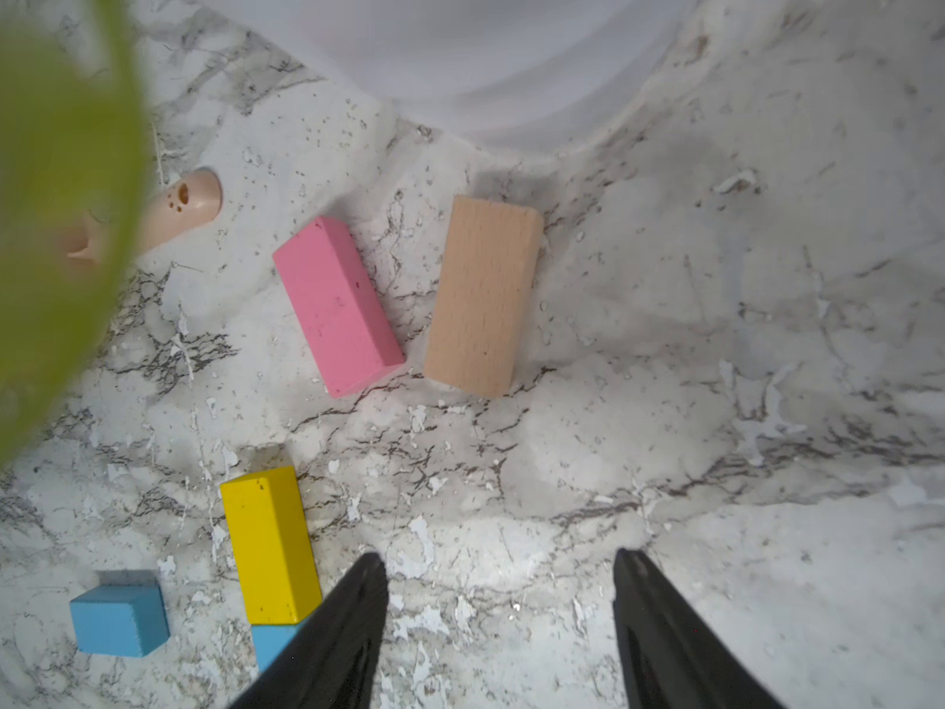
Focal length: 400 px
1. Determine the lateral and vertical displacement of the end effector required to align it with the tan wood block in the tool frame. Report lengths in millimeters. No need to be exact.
left by 3 mm, up by 45 mm
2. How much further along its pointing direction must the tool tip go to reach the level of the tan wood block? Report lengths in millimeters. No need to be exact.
64 mm
